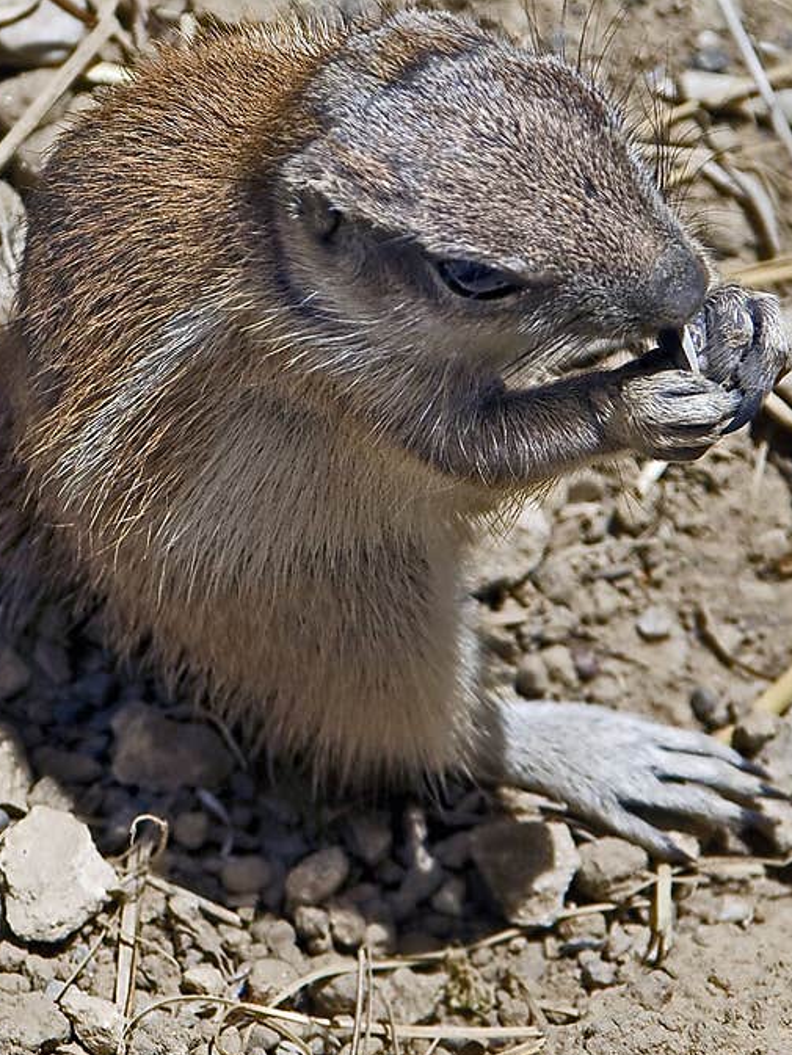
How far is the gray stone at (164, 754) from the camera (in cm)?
371.3
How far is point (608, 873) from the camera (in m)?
3.740
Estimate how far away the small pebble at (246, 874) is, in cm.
364.6
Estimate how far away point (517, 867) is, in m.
3.697
